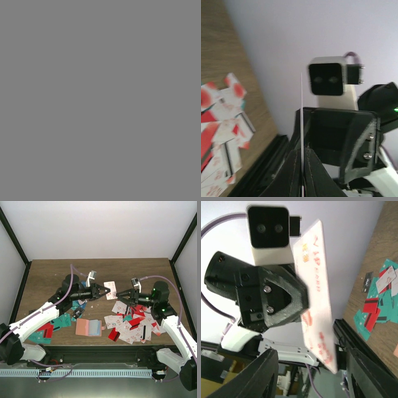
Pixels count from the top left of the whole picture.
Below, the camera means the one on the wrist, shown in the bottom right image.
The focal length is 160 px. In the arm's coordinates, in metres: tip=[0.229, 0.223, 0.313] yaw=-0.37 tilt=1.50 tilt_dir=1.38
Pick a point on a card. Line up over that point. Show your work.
Card: pixel (317, 295)
Going straight down, the gripper lands at: (326, 360)
Offset right in the picture: about 0.027 m, ignoring height (the point only appears left of the landing spot because of the viewpoint)
Offset up in the picture: about 0.024 m
Picture right, in the arm's axes = (cos(yaw), sin(yaw)) = (cos(-0.37), sin(-0.37)) = (0.932, -0.362)
Picture up, in the arm's axes = (-sin(yaw), cos(yaw)) = (0.362, 0.932)
Move = offset right * picture right + offset up * picture up = 0.027 * (0.932, -0.362) + 0.024 * (0.362, 0.932) = (0.034, 0.013) m
New position = tip + move = (0.229, 0.223) + (0.034, 0.013) = (0.263, 0.236) m
Length of the move = sqrt(0.034^2 + 0.013^2) = 0.036 m
Lined up to begin with (within 0.02 m)? 0.036 >= 0.02, so no
